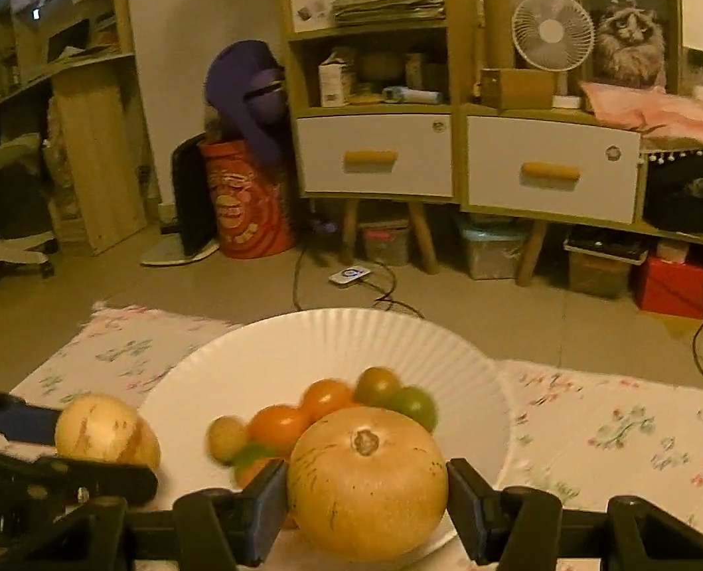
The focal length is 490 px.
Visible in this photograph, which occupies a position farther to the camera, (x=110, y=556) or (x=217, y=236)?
(x=217, y=236)

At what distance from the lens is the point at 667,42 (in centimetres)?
90.2

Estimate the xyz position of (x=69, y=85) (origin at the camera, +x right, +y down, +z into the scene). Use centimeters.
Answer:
(-96.9, -72.9, 141.4)

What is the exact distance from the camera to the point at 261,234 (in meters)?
1.385

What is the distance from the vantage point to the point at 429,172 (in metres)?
1.058

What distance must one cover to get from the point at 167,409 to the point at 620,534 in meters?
0.266

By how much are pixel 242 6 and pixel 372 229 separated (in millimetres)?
835

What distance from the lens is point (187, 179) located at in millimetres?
1314

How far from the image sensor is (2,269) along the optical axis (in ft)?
5.432

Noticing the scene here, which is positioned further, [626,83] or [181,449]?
[626,83]

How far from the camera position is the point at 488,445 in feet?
0.756

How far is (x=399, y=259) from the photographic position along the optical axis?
1.246 meters

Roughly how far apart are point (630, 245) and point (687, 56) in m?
0.523

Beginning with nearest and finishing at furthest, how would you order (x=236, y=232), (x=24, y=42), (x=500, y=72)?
(x=500, y=72) < (x=236, y=232) < (x=24, y=42)

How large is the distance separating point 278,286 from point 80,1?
1.480 metres

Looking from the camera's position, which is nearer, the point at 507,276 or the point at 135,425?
the point at 135,425

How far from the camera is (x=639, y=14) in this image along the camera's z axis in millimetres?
901

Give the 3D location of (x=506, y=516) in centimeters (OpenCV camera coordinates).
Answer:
(3.4, 5.0, 9.6)

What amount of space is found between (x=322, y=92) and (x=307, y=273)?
0.457 meters

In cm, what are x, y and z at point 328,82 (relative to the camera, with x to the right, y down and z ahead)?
(-5.5, -47.3, 108.0)

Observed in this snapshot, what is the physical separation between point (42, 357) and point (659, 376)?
1409 mm

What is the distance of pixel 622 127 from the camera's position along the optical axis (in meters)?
0.837

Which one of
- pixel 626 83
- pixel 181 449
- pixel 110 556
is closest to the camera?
pixel 110 556
